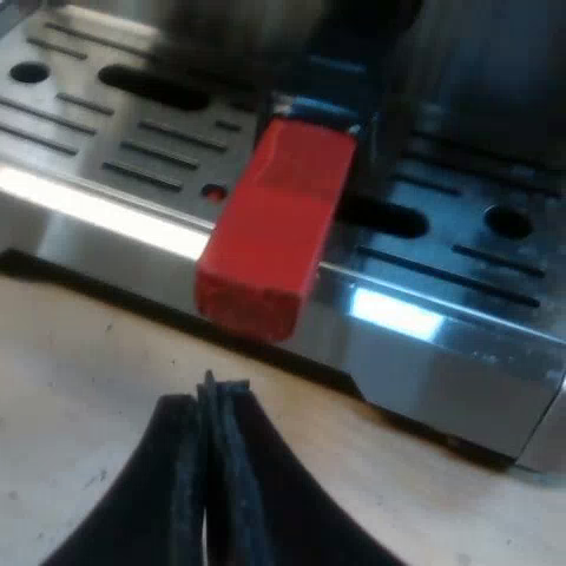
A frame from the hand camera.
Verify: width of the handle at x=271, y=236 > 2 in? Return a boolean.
false

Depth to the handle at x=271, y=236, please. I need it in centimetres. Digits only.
13.7

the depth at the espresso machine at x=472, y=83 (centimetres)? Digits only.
31.2

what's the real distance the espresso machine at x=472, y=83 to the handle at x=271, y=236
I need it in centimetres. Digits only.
21.8

